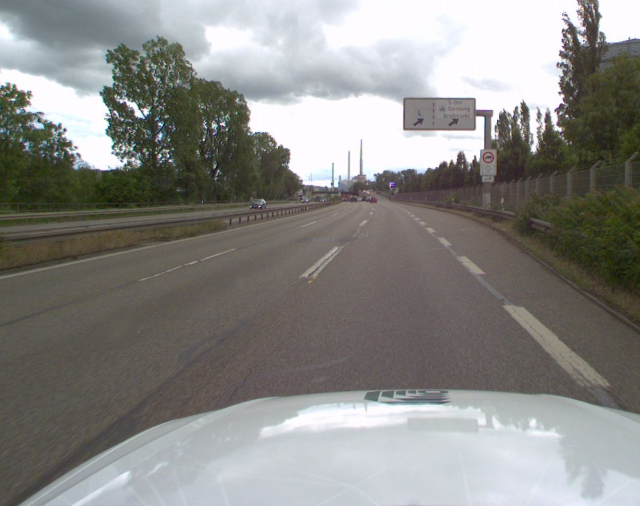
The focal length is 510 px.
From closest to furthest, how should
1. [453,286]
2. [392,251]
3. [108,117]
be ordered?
[453,286]
[392,251]
[108,117]

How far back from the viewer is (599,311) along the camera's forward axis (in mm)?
6196

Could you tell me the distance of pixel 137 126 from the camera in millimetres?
70900

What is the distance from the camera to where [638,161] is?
8.77m

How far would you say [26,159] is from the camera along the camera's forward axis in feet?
176

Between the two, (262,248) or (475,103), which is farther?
(475,103)

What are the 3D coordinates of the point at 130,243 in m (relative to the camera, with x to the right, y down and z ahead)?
(-6.04, -0.39, 18.25)

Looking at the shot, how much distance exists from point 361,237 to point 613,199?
11.7 meters

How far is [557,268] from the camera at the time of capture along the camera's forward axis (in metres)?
9.21

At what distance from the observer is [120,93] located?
241 ft

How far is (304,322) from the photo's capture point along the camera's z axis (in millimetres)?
6604

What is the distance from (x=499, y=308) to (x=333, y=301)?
2394 mm

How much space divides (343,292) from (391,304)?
124 cm

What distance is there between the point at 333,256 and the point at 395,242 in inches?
161

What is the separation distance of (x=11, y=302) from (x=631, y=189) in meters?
10.3

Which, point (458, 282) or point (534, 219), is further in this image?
point (534, 219)

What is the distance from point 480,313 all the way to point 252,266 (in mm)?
6667

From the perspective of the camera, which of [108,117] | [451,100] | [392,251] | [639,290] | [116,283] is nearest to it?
[639,290]

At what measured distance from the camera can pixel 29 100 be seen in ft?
160

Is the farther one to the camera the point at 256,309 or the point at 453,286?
the point at 453,286

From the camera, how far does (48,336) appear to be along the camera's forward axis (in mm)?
6679

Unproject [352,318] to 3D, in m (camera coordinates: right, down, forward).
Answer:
(0.47, 0.81, 6.68)

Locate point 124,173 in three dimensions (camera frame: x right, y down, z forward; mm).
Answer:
(-25229, -10738, 72884)
